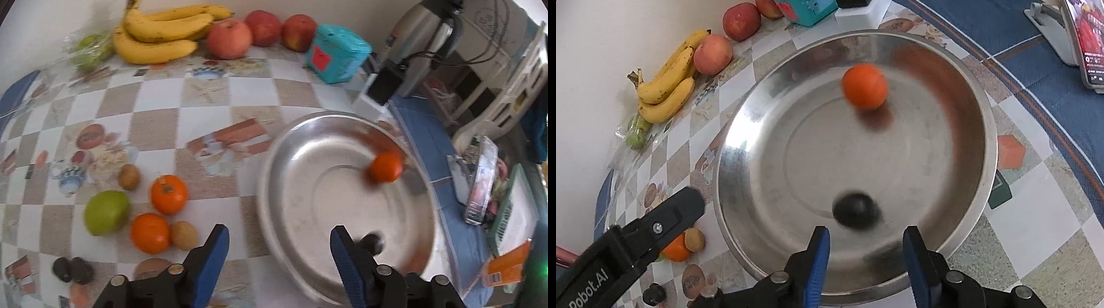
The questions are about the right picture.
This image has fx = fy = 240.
dist the dark fruit at (x=856, y=209) to the orange at (x=864, y=86)?
[A] 95 millimeters [B] 63 millimeters
A
The orange at (x=864, y=86) — depth?
[A] 175 millimeters [B] 112 millimeters [C] 46 millimeters [D] 72 millimeters
A
is the dark fruit at (x=856, y=209) thinner than 20 millimeters across
[A] No [B] Yes
A
